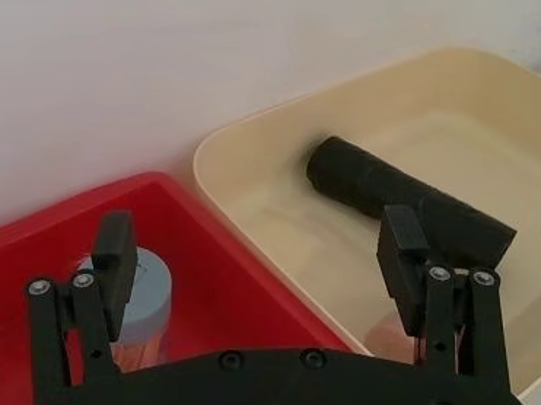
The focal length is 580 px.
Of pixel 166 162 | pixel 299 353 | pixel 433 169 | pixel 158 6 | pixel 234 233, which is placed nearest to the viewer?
pixel 299 353

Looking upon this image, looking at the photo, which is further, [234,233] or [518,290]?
[518,290]

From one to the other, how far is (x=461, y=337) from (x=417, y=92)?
1.524 ft

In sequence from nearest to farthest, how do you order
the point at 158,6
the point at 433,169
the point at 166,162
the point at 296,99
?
the point at 158,6
the point at 166,162
the point at 296,99
the point at 433,169

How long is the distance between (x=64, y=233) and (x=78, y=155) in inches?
1.99

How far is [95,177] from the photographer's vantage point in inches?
13.95

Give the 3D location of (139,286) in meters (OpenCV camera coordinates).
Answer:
(-0.067, 0.043, 0.294)

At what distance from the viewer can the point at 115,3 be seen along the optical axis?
0.962ft

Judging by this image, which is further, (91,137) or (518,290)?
(518,290)

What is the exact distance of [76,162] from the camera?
1.104ft

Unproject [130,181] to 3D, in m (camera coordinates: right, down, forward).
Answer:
(-0.092, -0.014, 0.373)

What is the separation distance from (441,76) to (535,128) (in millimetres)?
111

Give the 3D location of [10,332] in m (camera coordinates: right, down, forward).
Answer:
(-0.162, 0.082, 0.353)

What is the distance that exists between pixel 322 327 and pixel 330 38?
234 mm

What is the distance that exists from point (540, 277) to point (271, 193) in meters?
0.235

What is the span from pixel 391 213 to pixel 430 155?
434mm

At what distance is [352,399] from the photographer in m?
0.113

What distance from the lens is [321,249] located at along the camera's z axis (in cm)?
47.2

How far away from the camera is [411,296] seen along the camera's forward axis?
0.155 meters

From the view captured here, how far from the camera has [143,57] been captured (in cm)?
32.7

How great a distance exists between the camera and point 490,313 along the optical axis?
0.147 metres

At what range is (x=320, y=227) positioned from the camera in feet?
1.602
